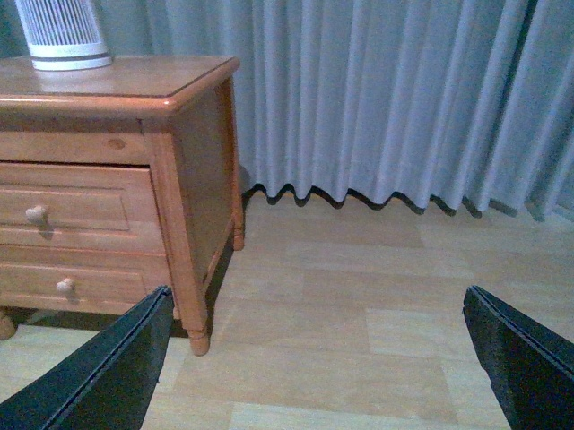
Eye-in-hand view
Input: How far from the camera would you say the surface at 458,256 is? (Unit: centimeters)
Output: 98.4 cm.
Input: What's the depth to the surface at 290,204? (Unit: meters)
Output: 1.238 m.
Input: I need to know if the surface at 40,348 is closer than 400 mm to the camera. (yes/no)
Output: No.
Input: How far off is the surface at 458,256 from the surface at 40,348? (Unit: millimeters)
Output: 1019 mm.
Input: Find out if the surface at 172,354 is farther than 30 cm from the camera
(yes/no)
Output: Yes.
